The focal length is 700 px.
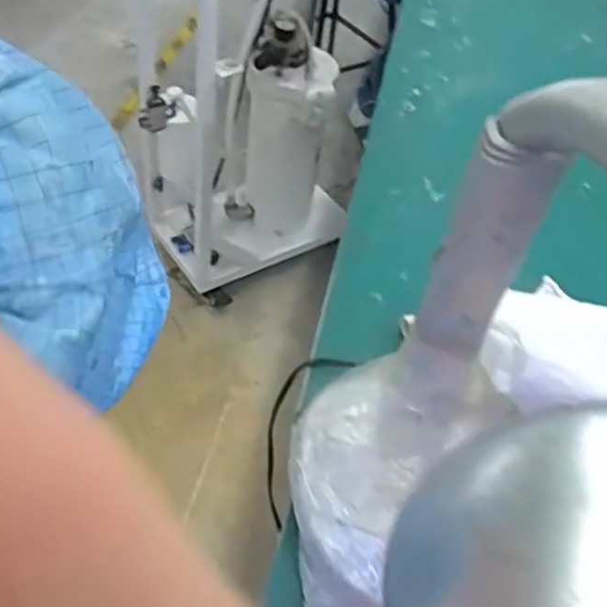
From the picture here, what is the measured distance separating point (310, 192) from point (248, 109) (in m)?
0.33

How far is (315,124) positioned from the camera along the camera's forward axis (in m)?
1.41

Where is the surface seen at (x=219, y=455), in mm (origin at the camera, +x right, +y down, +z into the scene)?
(-161, 287, 1335)

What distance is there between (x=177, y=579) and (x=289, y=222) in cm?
86.2

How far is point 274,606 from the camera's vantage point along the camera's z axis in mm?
428

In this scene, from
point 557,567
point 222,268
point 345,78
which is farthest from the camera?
point 345,78

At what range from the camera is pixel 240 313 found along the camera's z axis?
159.0cm

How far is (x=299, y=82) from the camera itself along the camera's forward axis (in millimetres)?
1392

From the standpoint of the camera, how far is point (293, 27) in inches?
51.51

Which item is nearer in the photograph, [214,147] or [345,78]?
[214,147]

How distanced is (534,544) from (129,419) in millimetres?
1251

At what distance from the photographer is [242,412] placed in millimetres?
1396

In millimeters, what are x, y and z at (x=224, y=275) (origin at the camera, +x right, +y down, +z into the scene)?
(-180, -64, 1572)

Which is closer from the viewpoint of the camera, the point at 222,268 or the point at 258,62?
the point at 258,62

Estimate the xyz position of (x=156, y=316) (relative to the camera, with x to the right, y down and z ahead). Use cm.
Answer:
(-5.4, 0.4, 25.3)

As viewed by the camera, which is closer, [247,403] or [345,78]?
[247,403]

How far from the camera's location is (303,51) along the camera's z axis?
4.428 feet

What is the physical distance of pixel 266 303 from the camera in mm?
1599

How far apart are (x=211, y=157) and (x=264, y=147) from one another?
113mm

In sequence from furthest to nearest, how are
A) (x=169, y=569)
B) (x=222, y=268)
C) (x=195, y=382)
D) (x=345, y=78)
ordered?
(x=345, y=78), (x=222, y=268), (x=195, y=382), (x=169, y=569)

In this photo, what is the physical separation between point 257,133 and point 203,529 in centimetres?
78.1

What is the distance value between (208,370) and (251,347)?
0.18 m

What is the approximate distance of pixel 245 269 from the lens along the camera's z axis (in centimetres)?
158.9
